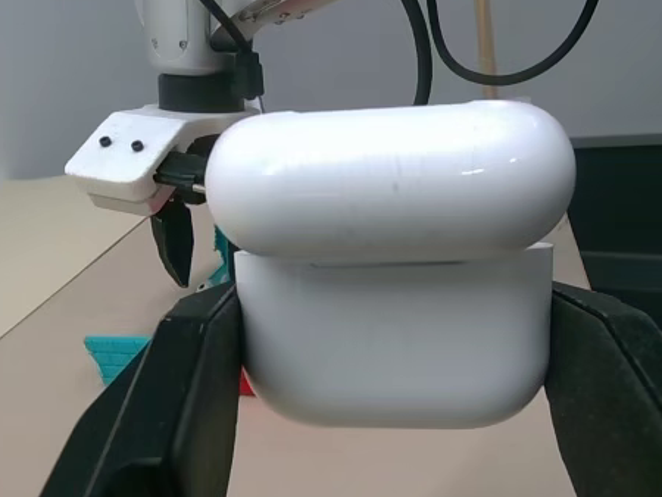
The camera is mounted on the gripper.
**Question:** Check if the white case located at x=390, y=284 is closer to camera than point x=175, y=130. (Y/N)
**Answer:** Y

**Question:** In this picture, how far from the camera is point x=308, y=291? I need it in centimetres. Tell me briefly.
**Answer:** 8.8 cm.

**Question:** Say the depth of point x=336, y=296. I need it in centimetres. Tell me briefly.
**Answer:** About 8.8 cm from the camera.

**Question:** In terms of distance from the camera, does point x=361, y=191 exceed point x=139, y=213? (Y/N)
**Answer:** N

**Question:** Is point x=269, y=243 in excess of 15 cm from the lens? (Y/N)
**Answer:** N

